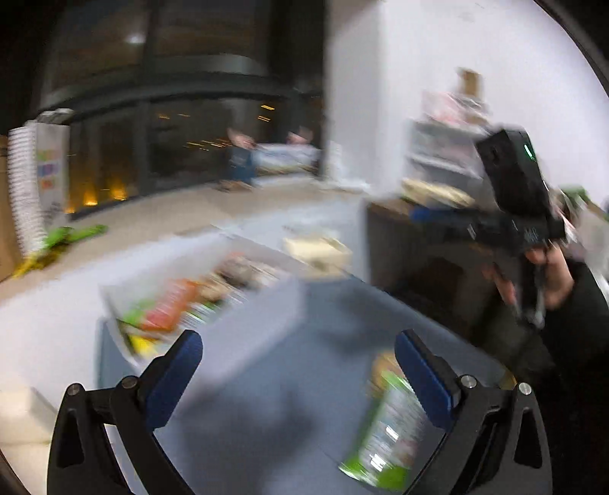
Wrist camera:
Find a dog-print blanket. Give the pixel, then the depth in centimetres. No dog-print blanket in view.
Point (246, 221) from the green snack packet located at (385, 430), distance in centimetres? 47.8 centimetres.
